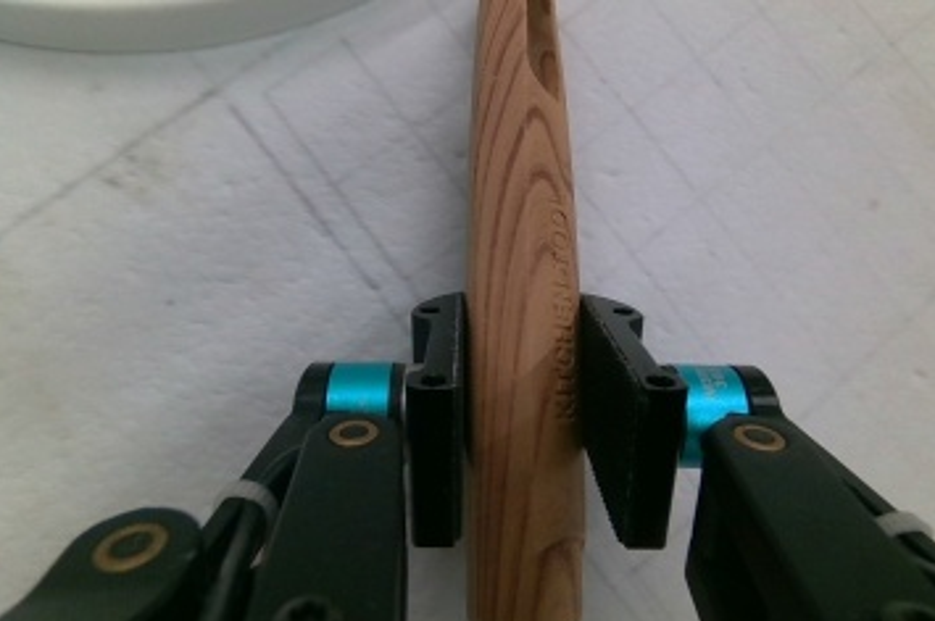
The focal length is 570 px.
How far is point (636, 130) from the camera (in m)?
0.12
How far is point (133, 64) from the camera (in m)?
0.11
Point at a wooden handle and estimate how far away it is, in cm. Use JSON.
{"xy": [522, 293], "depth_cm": 8.6}
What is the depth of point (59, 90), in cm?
11.0
